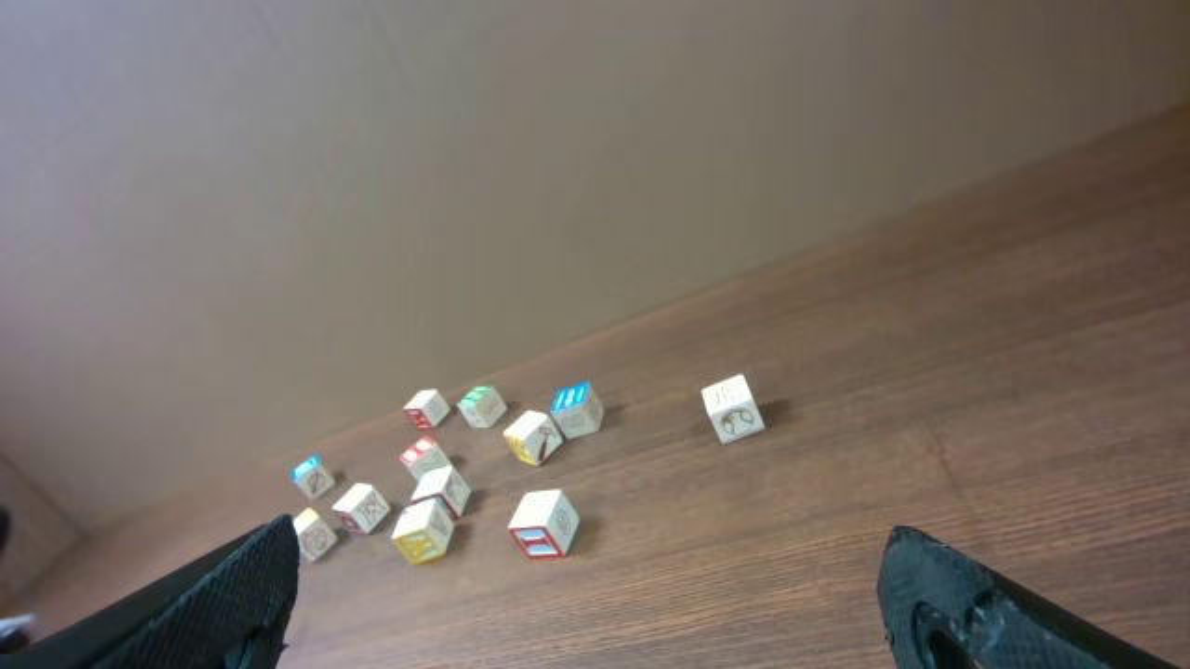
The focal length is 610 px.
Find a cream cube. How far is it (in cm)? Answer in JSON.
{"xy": [543, 526], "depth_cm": 36.5}
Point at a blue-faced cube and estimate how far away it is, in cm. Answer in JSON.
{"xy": [577, 407], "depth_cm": 47.3}
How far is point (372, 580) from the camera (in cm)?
44.8
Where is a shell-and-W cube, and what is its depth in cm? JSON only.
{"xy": [423, 530], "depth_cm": 42.4}
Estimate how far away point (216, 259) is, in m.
0.67
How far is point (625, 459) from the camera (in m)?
0.43
